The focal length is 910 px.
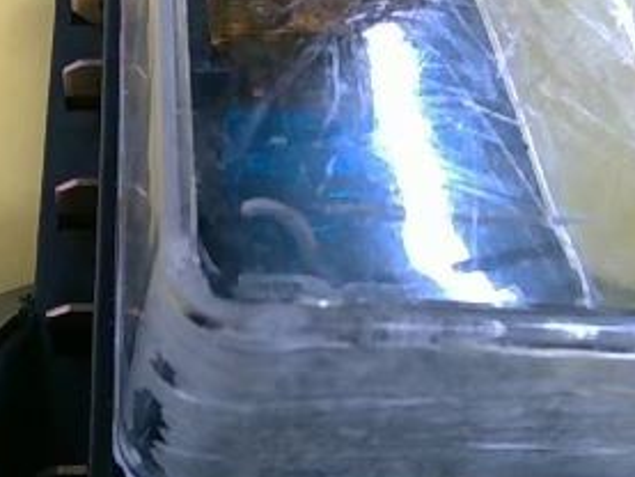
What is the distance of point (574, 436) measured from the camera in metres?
0.063

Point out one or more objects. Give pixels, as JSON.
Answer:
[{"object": "clear cover", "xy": [477, 127]}]

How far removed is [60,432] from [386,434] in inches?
1.25

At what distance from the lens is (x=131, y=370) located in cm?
6.0

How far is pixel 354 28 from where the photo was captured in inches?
2.97

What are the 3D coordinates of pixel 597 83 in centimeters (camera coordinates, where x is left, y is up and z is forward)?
(-2.1, 1.2, 7.3)

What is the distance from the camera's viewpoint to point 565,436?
63mm

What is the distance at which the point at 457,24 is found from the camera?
7.7 centimetres

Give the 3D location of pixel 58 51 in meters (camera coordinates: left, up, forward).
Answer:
(0.032, 0.023, 0.108)

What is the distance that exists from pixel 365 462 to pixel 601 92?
34 mm

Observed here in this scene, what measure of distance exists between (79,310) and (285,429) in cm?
2.9

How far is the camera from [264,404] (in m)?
0.057

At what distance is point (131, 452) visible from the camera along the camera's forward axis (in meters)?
0.064

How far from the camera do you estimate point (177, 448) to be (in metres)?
0.061
